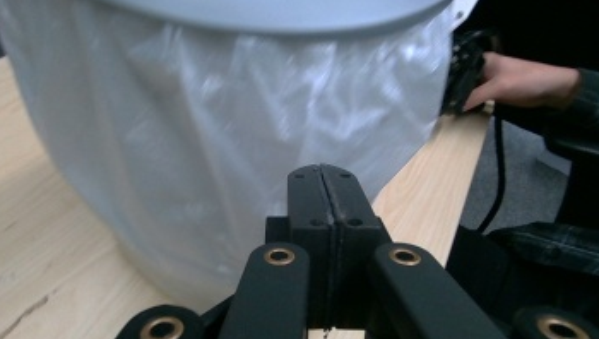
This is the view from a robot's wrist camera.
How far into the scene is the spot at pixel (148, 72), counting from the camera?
approximately 12.2 cm

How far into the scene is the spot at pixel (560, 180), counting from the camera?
approximately 155.5 cm

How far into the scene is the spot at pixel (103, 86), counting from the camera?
approximately 13.1 cm

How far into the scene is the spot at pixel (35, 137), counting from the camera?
approximately 39.3 cm

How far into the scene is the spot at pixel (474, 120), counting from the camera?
approximately 53.7 cm

